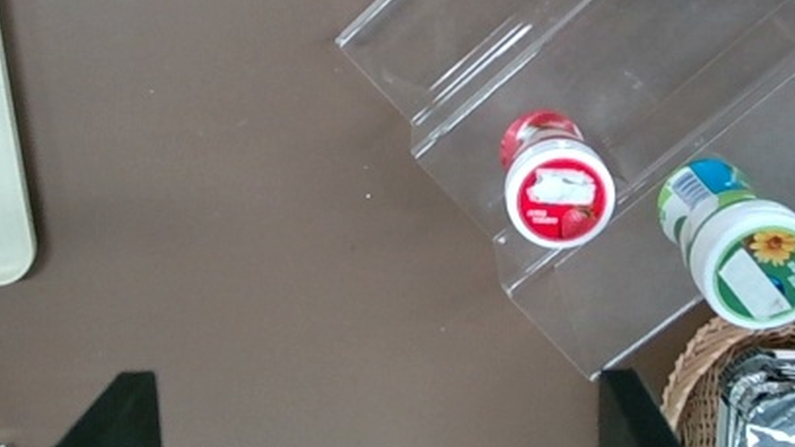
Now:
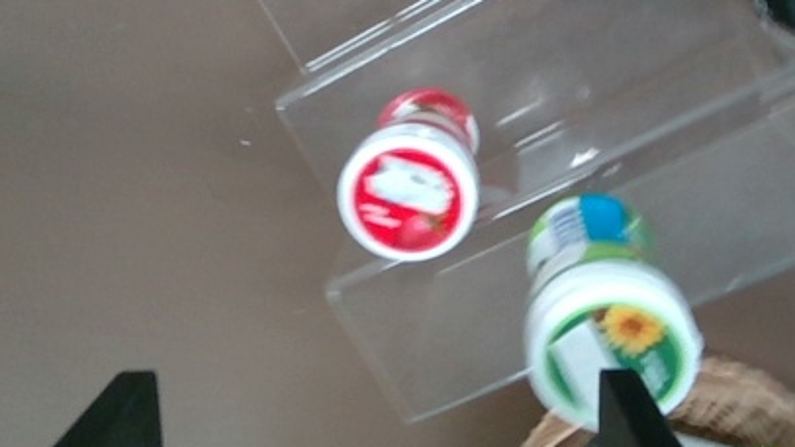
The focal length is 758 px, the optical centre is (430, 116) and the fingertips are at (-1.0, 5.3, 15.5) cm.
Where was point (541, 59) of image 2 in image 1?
[618, 67]
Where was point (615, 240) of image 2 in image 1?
[731, 188]
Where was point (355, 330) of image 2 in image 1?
[533, 316]
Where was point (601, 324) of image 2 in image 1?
[752, 246]
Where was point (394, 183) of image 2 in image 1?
[550, 188]
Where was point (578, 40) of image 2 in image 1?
[645, 44]
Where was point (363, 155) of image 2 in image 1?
[520, 173]
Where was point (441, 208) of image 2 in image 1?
[589, 199]
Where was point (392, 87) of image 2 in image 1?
[502, 117]
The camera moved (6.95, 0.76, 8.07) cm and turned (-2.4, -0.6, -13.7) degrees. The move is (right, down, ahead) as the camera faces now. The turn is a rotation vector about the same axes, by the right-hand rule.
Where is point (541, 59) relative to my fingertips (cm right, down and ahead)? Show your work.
In image 1: (618, 67)
Lens distortion: small
With the camera's turn undone = (618, 67) rotated by (2.4, 0.6, 13.7) degrees = (637, 82)
Shift in x = 637 − 541 = 96 px
Pixels from centre = 637 − 430 = 207 px
Depth = (focal length × move right − pixels from centre × move ahead) / shift = (758 × 6.95 − 207 × 8.07) / 96 = (5268.1 − 1670.49) / 96 = 3597.61 / 96 = 37.5 cm
Right of the camera = (x − centre x) × depth / focal length = (541 − 430) × 37.5 / 758 = 5.5 cm
Down from the camera = (y − centre y) × depth / focal length = (59 − 116) × 37.5 / 758 = -2.8 cm
Offset = (right, down, depth) − fingertips = (5.5, -2.8, 37.5) − (-1.0, 5.3, 15.5) = (6.5, -8.1, 22.0) cm
Would closing now pinch that exact spot? no
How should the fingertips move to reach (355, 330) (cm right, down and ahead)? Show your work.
In image 1: (533, 316)
Lens distortion: small
With the camera's turn undone = (533, 316) rotated by (2.4, 0.6, 13.7) degrees = (494, 302)
Shift in x = 494 − 355 = 139 px
Pixels from centre = 494 − 430 = 64 px
Depth = (focal length × move right − pixels from centre × move ahead) / shift = (758 × 6.95 − 64 × 8.07) / 139 = (5268.1 − 516.48) / 139 = 4751.62 / 139 = 34.2 cm
Right of the camera = (x − centre x) × depth / focal length = (355 − 430) × 34.2 / 758 = -3.4 cm
Down from the camera = (y − centre y) × depth / focal length = (330 − 116) × 34.2 / 758 = 9.7 cm
Offset = (right, down, depth) − fingertips = (-3.4, 9.7, 34.2) − (-1.0, 5.3, 15.5) = (-2.4, 4.4, 18.7) cm
Would closing now pinch that exact spot? no
